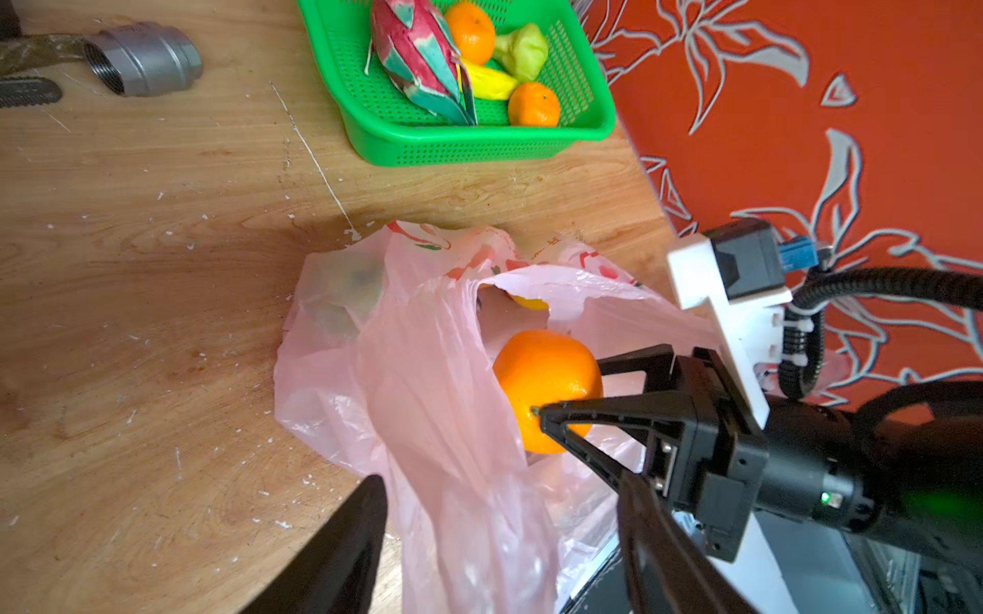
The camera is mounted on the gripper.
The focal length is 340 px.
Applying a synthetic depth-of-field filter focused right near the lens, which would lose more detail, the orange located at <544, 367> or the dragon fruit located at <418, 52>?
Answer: The dragon fruit.
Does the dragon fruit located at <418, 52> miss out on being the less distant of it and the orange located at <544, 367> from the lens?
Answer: Yes.
